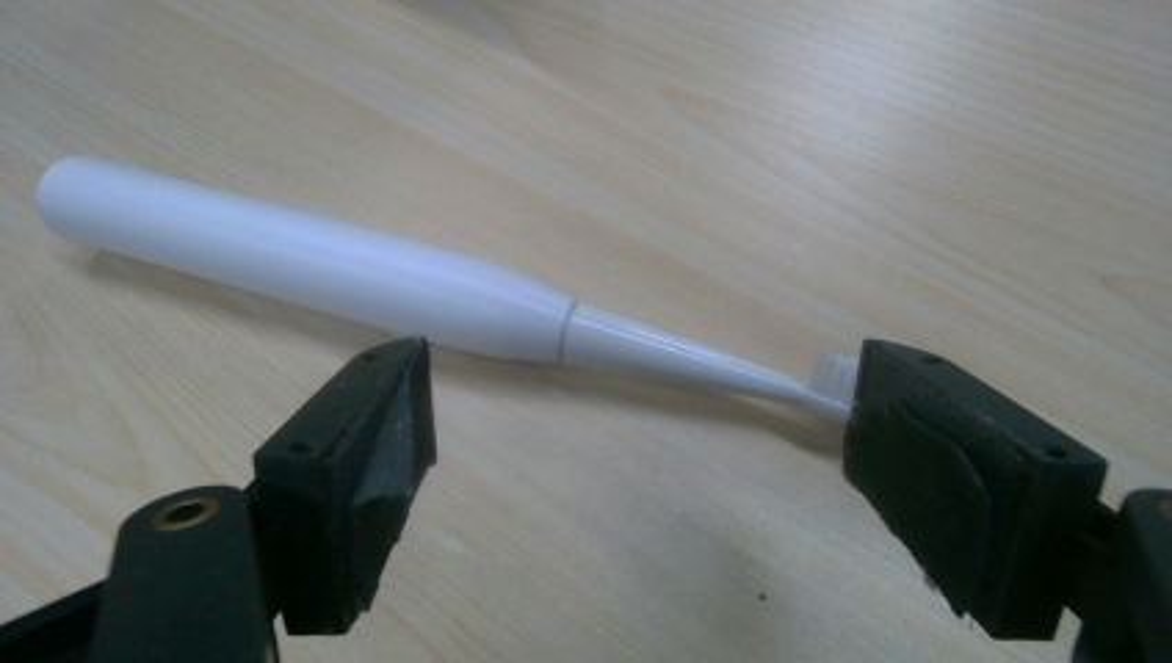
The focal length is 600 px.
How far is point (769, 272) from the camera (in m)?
0.176
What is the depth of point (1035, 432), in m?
0.069
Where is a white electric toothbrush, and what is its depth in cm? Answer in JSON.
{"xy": [344, 272], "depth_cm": 15.8}
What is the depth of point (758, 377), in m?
0.149
